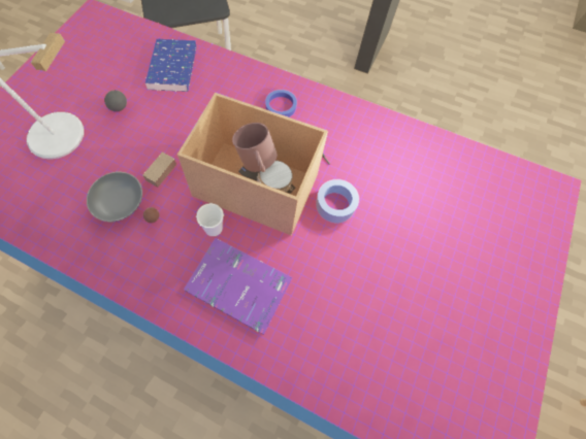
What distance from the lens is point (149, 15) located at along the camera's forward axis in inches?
77.29

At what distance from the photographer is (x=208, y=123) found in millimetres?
1024

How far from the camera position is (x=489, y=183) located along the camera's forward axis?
120.7cm

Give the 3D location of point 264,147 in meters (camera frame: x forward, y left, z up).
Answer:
(0.934, 0.066, 0.166)

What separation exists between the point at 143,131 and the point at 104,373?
1.133m

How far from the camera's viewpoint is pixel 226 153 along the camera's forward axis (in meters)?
1.187

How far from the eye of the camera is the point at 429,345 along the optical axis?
102.1cm

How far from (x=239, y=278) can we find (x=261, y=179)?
10.15 inches

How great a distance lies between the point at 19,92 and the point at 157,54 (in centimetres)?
46.2

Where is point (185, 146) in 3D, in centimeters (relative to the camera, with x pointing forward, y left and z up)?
(93.7, 25.4, 17.1)

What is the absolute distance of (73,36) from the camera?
1335mm

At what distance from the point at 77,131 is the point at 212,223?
511mm

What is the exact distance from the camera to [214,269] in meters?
1.037

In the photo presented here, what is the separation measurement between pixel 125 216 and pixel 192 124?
361mm

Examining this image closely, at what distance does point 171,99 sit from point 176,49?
186mm

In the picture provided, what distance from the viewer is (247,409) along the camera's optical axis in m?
1.736

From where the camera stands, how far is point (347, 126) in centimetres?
125.5

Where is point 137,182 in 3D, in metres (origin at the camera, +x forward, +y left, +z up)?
(1.098, 0.431, 0.101)
